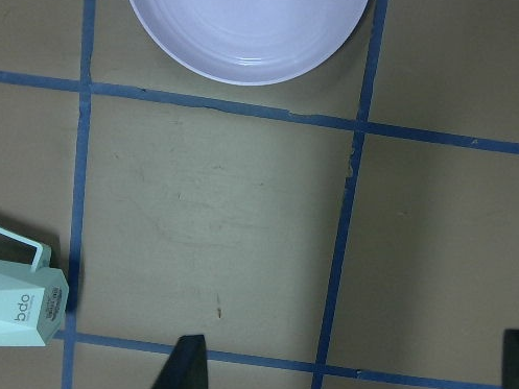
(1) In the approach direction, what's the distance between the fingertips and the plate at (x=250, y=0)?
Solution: The plate at (x=250, y=0): 0.263 m.
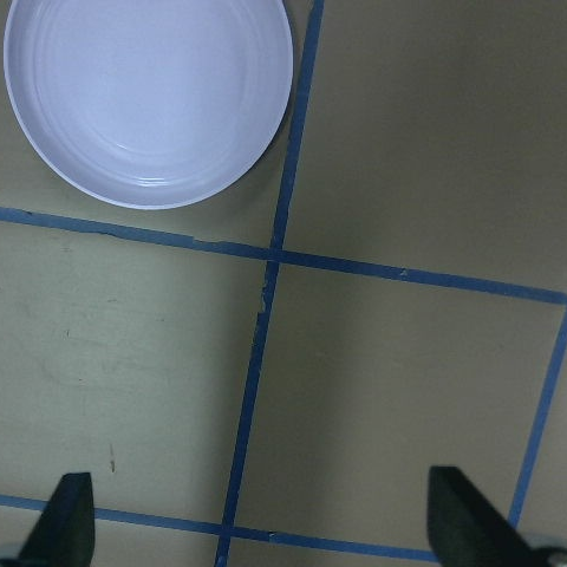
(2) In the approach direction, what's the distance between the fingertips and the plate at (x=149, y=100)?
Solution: The plate at (x=149, y=100): 0.263 m.
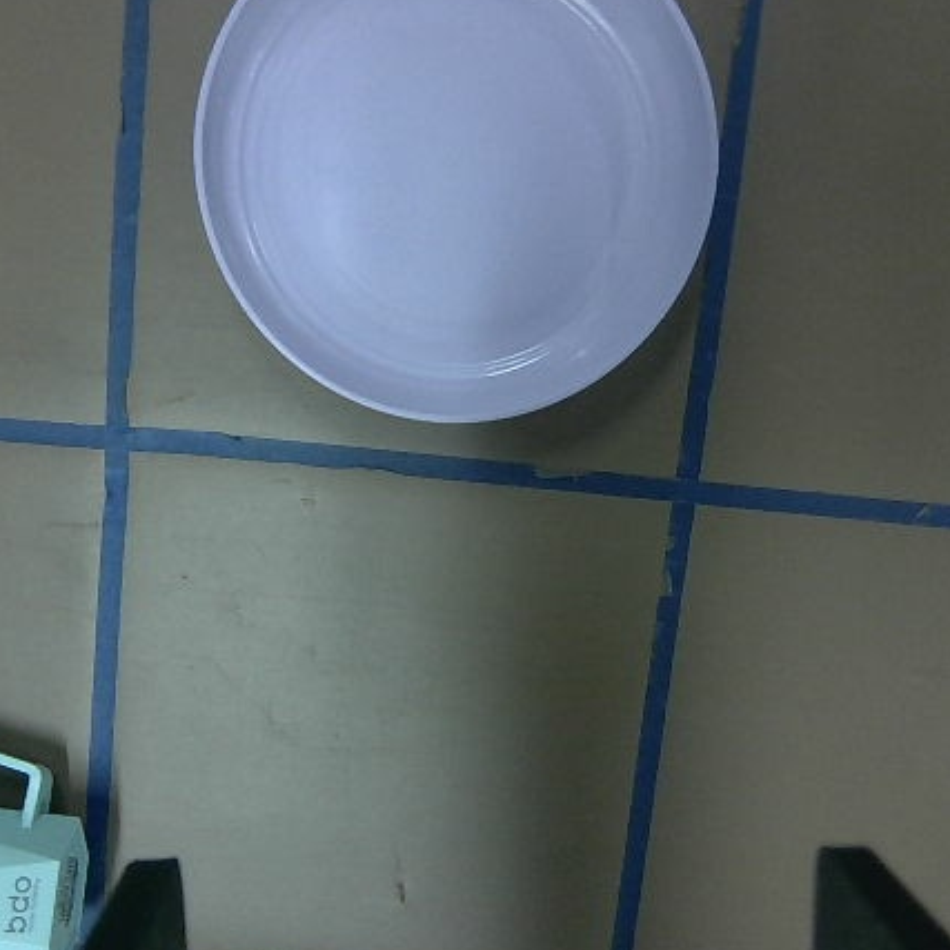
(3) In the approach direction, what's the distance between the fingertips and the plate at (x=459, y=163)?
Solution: The plate at (x=459, y=163): 0.276 m.
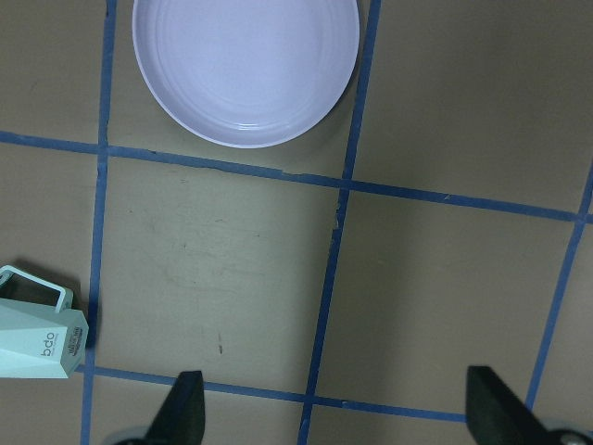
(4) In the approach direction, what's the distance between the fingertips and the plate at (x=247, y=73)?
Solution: The plate at (x=247, y=73): 0.265 m.
